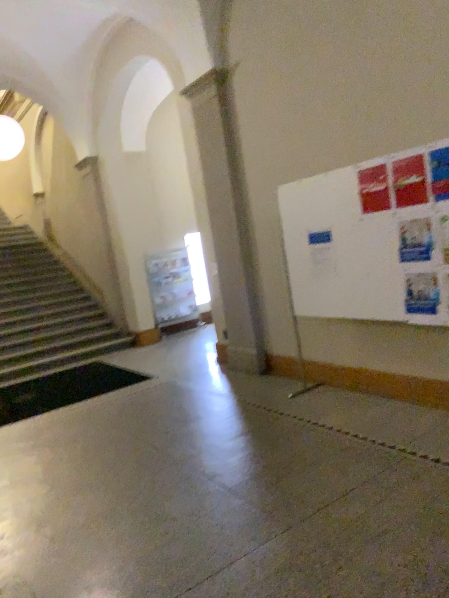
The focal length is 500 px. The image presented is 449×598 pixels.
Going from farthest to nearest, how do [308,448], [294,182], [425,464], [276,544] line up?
[294,182] > [308,448] > [425,464] > [276,544]

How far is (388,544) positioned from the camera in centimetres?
228

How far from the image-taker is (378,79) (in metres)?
3.78

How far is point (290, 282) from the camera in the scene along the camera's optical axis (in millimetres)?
4680

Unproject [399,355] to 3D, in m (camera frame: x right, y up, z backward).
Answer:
(1.45, -0.52, -4.09)

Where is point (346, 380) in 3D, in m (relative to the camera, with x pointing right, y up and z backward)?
(1.13, -0.81, -4.55)

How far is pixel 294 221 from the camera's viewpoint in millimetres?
4480

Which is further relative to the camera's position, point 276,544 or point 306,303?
point 306,303

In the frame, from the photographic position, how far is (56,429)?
449 centimetres

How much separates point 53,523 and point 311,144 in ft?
11.8

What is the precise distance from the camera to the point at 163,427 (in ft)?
13.7

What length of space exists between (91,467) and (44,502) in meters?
0.47

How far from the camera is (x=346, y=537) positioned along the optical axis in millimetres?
2371

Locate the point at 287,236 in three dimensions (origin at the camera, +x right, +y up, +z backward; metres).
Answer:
(0.60, 0.53, -4.61)

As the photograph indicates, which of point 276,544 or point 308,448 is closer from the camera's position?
point 276,544

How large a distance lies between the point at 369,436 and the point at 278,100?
10.3 ft

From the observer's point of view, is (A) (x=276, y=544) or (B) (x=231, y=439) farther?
(B) (x=231, y=439)

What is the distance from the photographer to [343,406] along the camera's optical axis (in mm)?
4055

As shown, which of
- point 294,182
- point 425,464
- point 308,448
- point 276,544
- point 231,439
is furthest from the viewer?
point 294,182

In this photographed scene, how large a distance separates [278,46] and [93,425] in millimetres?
3847

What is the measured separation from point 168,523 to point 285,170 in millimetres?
3348

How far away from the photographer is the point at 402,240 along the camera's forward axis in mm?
3561

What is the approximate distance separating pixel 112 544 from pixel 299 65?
13.1 ft
